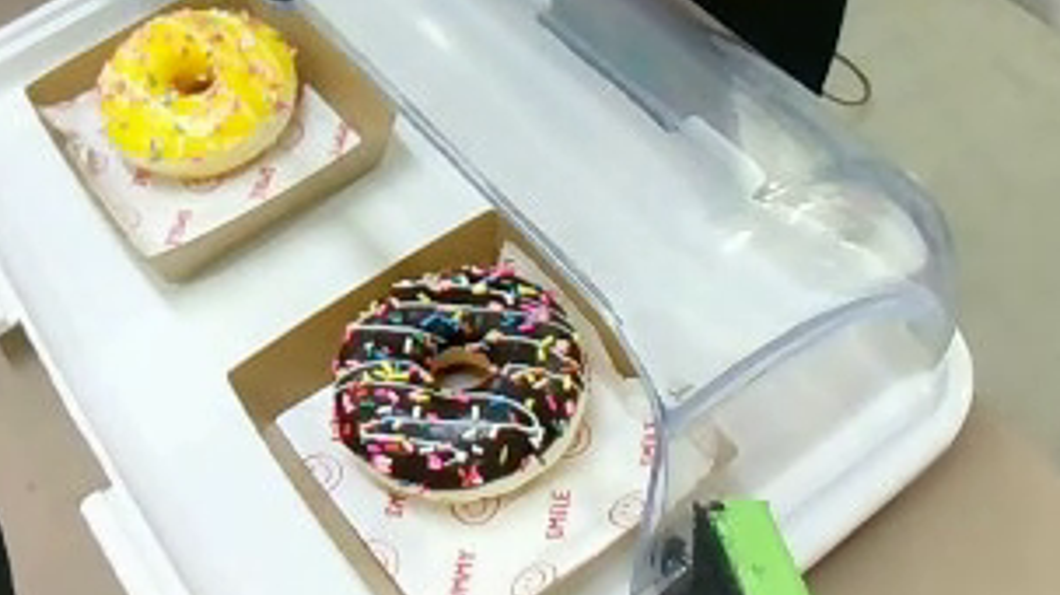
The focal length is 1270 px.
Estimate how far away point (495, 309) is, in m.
0.468
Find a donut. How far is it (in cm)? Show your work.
Location: (467, 369)
Edge pixels: (337, 383), (585, 383)
Size in pixels = 585 - 337 = 248 px
Actual size: about 9.1 cm
Distance from the camera = focal length * actual size / size in pixels = 1270 * 9.1 / 248 = 46.6 cm
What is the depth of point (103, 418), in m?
0.497
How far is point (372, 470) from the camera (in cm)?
44.6
